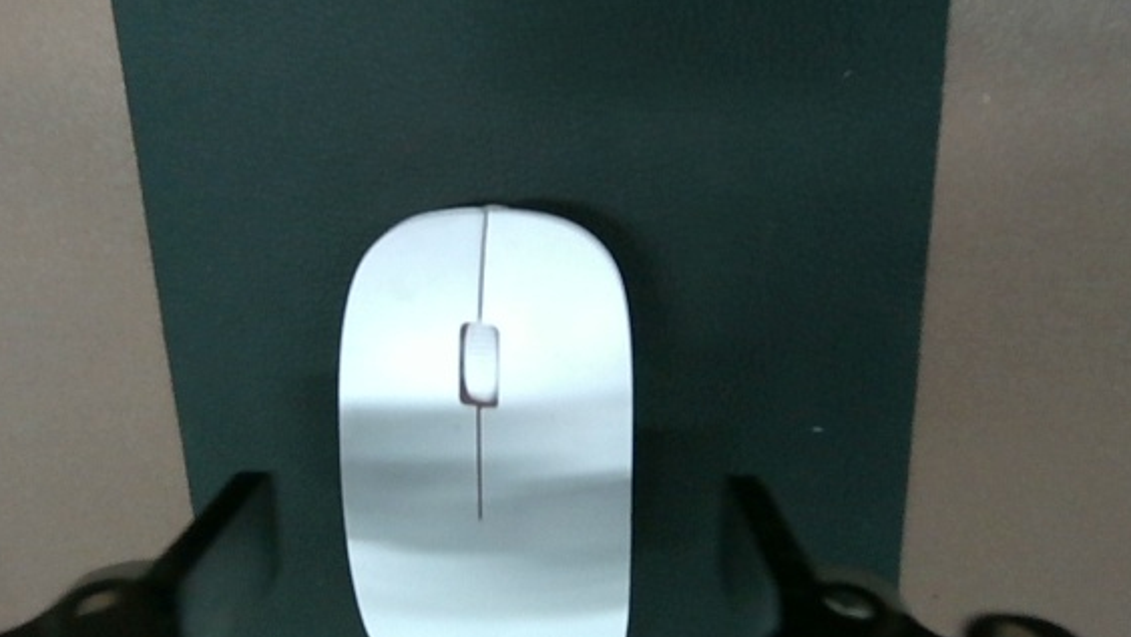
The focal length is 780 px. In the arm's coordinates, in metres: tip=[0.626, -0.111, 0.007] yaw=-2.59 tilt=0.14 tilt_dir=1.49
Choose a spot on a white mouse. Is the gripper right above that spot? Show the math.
White mouse: pixel (483, 439)
Where the gripper would land: (497, 520)
Error right in the picture ~ 0.000 m
Error up in the picture ~ 0.026 m
Picture right, in the arm's axes = (cos(yaw), sin(yaw)) = (cos(-2.59), sin(-2.59)) = (-0.852, -0.524)
Picture up, in the arm's axes = (-sin(yaw), cos(yaw)) = (0.524, -0.852)
Move = error right * picture right + error up * picture up = 0.000 * (-0.852, -0.524) + 0.026 * (0.524, -0.852) = (0.014, -0.022) m
Target = tip + move = (0.626, -0.111) + (0.014, -0.022) = (0.640, -0.133) m
Length of the move = sqrt(0.014**2 + (-0.022)**2) = 0.026 m
Lined up (within 0.02 m)? 0.026 >= 0.02, so no
